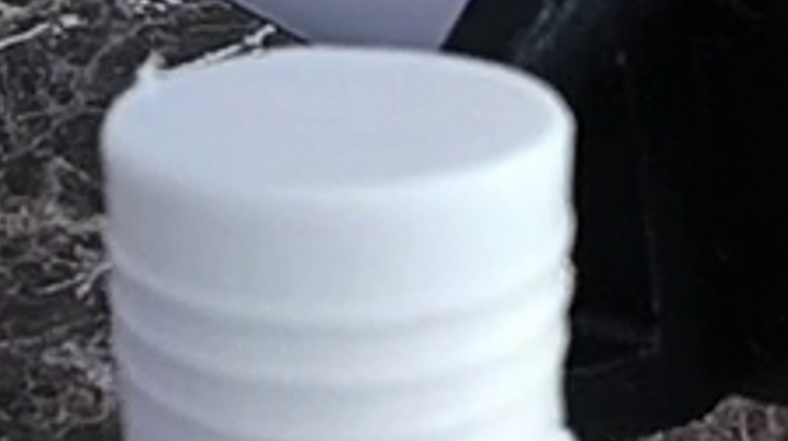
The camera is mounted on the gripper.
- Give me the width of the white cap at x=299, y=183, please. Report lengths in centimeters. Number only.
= 2.1
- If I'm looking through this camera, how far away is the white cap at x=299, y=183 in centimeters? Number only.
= 5.0
